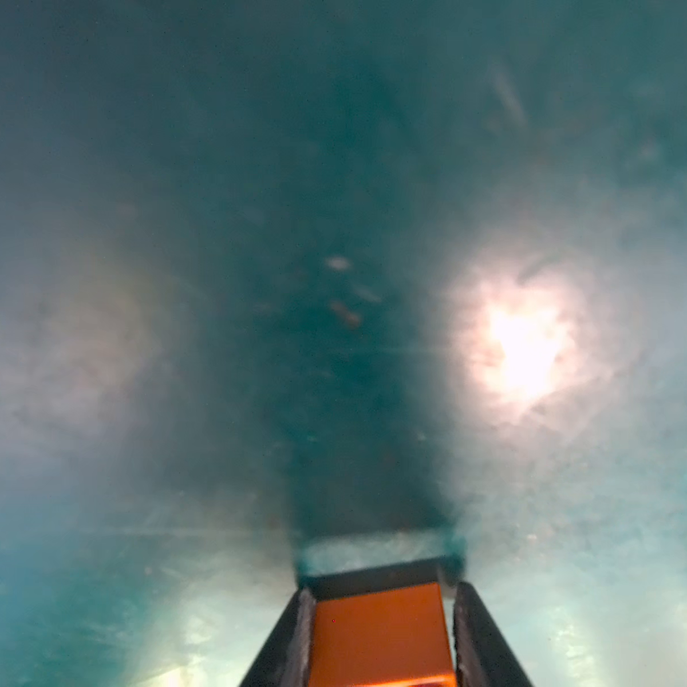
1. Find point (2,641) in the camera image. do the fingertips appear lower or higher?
Higher
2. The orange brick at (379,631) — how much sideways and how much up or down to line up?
Left 1 mm and down 7 mm
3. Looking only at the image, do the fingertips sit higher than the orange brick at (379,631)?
Yes
